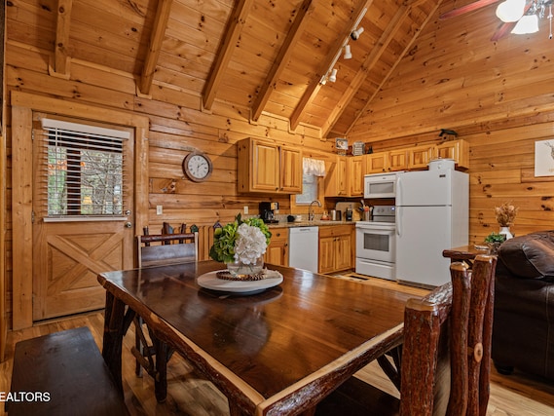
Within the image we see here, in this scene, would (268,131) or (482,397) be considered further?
(268,131)

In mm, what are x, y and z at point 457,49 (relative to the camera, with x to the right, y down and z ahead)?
(2736, -2413, 4665)

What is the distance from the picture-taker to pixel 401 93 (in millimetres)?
5280

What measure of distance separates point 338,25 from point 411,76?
169cm

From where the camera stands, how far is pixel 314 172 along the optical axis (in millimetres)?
5399

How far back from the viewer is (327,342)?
0.86m

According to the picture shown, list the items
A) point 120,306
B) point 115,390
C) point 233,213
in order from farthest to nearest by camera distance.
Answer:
point 233,213, point 120,306, point 115,390

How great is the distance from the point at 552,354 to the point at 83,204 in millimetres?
4009

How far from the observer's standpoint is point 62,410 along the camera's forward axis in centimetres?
98

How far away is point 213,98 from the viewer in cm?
404

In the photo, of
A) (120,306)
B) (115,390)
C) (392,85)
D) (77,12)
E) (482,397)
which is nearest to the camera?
(482,397)

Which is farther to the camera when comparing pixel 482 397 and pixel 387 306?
pixel 387 306

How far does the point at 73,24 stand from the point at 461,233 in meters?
5.16

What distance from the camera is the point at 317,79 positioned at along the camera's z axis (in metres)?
4.69

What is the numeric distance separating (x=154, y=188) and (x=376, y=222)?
336 centimetres

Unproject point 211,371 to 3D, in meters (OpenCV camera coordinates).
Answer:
(-0.16, 0.39, 0.73)

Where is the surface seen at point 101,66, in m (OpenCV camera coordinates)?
(-1.92, -1.54, 3.30)

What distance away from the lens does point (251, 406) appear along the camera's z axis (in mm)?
599

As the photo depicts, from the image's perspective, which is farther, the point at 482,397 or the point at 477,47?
the point at 477,47

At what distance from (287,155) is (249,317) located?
3793mm

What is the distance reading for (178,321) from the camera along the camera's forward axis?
1008mm

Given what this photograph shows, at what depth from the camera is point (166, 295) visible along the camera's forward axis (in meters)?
1.31

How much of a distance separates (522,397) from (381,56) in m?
4.94
